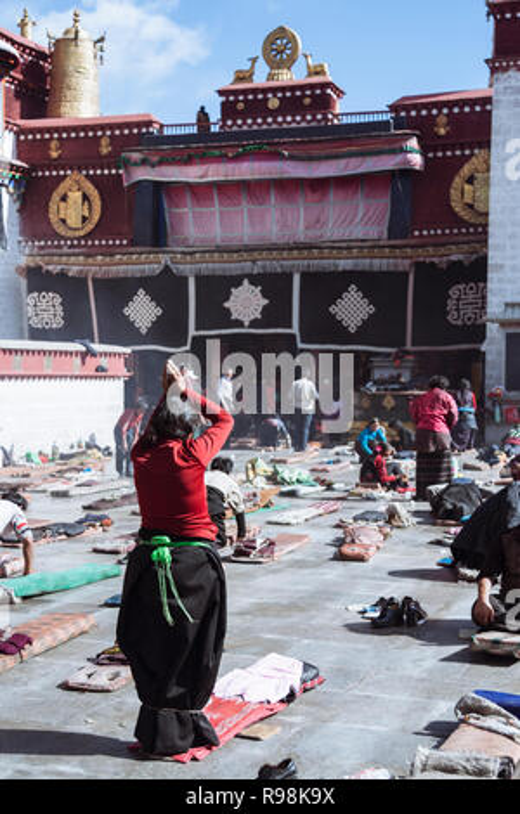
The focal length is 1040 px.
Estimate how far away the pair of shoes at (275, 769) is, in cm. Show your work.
Edges: (257, 776), (296, 766)
Actual size ≈ 16.4 cm
Apparent size = √((296 - 257)² + (776 - 766)²) = 40 px
Depth = focal length · actual size / apparent size = 1040 · 16.4 / 40 = 426.4 cm
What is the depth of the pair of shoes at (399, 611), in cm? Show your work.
Edges: (372, 618), (426, 617)
Actual size ≈ 35.7 cm
Apparent size = √((426 - 372)² + (618 - 617)²) = 54 px
Depth = focal length · actual size / apparent size = 1040 · 35.7 / 54 = 687.6 cm
